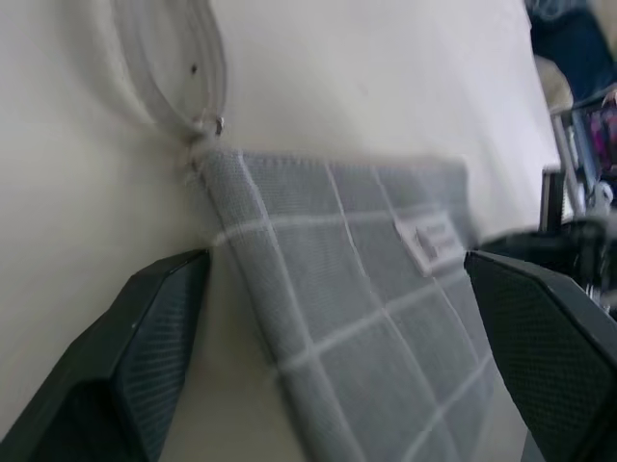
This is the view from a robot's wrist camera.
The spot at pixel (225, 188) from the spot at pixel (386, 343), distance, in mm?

73mm.

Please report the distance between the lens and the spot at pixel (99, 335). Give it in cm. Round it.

6cm.

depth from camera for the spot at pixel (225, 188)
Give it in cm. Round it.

10cm.

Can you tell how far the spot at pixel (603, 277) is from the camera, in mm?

213mm.

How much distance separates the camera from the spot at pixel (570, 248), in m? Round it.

0.22m.

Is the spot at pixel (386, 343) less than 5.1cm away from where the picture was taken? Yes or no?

No.

